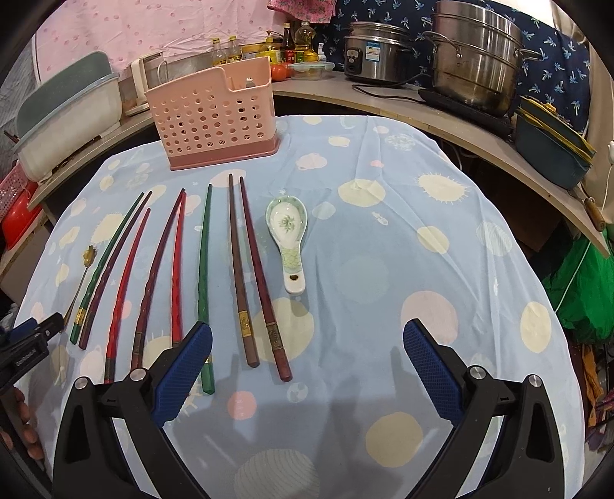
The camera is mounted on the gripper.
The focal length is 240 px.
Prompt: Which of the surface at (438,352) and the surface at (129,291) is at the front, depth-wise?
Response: the surface at (438,352)

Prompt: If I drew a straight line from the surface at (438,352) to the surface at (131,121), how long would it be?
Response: 84.6 centimeters

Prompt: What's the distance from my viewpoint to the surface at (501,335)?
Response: 13.3 centimeters

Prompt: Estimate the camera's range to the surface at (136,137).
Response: 46.7 centimeters

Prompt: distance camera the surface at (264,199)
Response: 25.0 centimeters

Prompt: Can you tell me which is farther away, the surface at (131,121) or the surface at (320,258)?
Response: the surface at (131,121)

